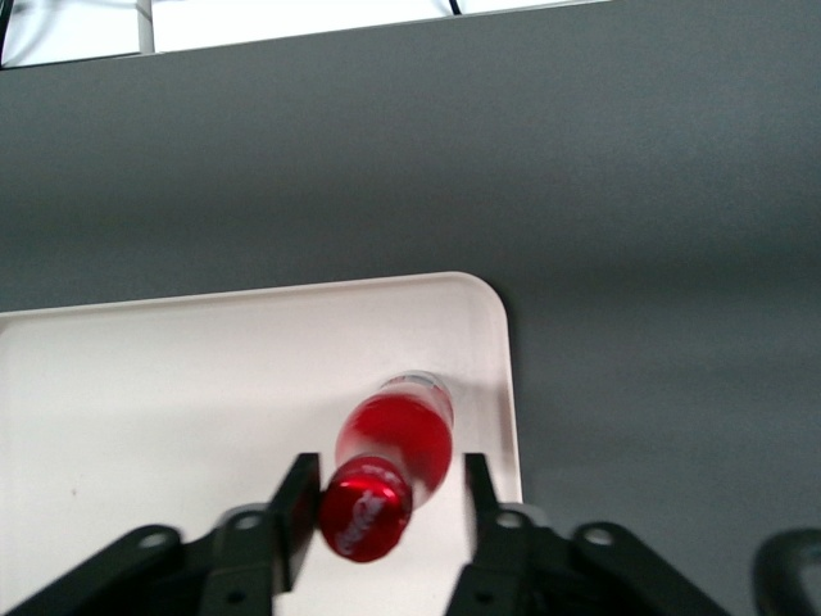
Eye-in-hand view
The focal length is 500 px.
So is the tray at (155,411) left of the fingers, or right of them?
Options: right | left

left

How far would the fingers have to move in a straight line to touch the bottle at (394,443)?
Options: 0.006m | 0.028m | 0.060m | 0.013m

0.028m

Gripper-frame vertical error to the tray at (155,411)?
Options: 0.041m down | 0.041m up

0.041m down

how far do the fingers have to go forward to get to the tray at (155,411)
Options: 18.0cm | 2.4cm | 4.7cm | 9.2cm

18.0cm

